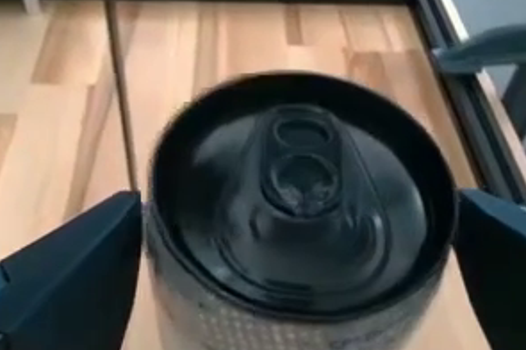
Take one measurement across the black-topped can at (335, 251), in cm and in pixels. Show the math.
Actual span ≈ 5.0 cm
Endpoints: (148, 251), (446, 251)
Span in pixels = 446 - 148 = 298 px
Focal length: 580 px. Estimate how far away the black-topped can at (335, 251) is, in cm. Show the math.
Depth = focal length * actual span / span in pixels = 580 * 5.0 / 298 = 9.7 cm
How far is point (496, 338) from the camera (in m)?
0.092
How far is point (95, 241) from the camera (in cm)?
8.2
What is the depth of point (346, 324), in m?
0.088
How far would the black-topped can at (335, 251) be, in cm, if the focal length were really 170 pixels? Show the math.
Depth = focal length * actual span / span in pixels = 170 * 5.0 / 298 = 2.9 cm
